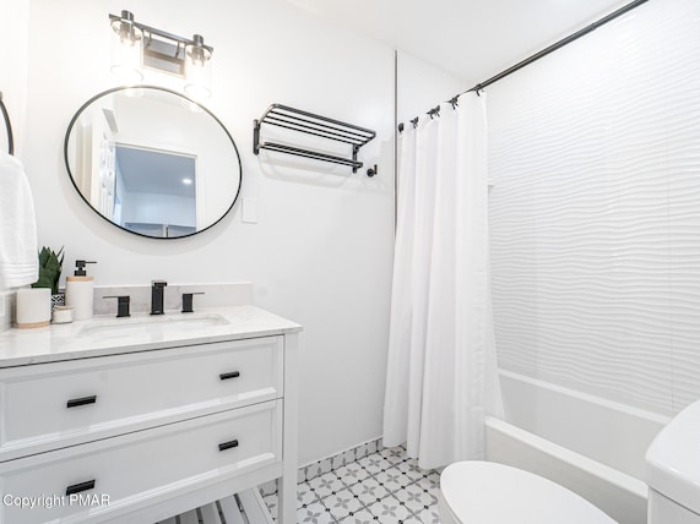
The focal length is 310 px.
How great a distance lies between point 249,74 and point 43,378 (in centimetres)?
141

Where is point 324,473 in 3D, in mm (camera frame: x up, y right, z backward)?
(-1119, -137, -1645)

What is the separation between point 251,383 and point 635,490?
1.20 meters

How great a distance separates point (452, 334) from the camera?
155 cm

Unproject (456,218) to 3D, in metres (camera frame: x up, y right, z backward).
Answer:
(0.21, 0.52, -1.52)

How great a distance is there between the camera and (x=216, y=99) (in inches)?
54.7

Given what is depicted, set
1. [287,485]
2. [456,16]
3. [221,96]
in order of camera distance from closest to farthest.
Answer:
[287,485] → [221,96] → [456,16]

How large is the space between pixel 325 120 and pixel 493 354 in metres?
1.40

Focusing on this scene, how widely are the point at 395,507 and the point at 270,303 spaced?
109 centimetres

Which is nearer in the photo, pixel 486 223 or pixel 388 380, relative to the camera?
pixel 486 223

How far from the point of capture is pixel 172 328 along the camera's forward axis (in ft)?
3.58

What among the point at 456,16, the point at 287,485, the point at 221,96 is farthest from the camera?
the point at 456,16

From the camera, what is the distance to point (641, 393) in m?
1.51

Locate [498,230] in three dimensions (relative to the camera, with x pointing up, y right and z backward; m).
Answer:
(0.21, 1.01, -2.15)

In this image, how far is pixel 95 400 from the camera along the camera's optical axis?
75cm

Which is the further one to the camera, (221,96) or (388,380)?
(388,380)

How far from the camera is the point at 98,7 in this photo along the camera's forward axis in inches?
46.3

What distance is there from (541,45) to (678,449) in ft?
7.27

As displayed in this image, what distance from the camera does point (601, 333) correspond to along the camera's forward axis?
1.66m

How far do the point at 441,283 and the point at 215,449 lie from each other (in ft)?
3.93

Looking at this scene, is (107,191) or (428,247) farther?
(428,247)

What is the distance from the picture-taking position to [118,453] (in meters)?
0.78

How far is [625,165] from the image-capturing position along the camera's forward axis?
161cm
